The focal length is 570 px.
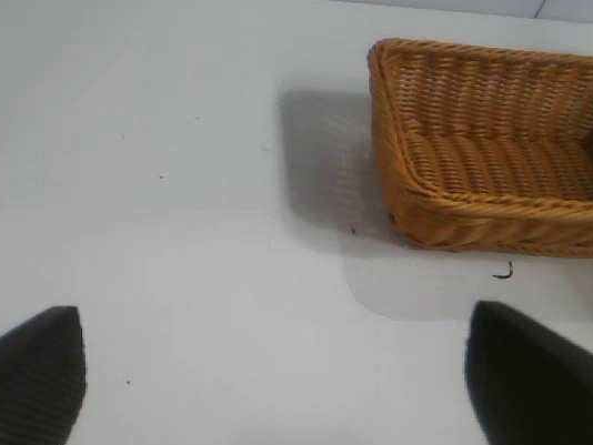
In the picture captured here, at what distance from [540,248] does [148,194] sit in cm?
31.8

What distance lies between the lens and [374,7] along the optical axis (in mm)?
670

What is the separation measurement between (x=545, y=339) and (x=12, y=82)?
53.7 centimetres

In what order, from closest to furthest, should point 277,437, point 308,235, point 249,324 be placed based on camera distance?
point 277,437 → point 249,324 → point 308,235

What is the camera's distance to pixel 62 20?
0.58 metres

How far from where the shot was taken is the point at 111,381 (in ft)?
1.24

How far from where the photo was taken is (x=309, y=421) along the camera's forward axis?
38.3 centimetres

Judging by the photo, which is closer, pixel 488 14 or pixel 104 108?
pixel 104 108

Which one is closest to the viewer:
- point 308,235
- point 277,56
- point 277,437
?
point 277,437

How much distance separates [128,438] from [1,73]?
1.181 ft

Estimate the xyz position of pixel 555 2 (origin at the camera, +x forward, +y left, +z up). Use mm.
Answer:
(695, -309, 262)

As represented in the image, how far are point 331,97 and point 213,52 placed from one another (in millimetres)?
130

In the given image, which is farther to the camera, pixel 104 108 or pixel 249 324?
pixel 104 108

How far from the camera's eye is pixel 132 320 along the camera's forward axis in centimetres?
40.5

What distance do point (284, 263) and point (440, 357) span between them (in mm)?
136

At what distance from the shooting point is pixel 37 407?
10.1cm

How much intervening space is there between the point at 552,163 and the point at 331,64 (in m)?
0.24

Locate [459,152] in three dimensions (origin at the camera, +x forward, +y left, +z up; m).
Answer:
(0.540, -0.152, 0.065)

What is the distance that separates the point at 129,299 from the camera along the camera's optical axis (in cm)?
41.4

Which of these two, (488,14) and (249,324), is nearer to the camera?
(249,324)

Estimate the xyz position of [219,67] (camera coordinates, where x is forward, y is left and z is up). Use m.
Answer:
(0.573, 0.078, 0.156)

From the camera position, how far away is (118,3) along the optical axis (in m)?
0.60

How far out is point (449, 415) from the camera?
400 millimetres
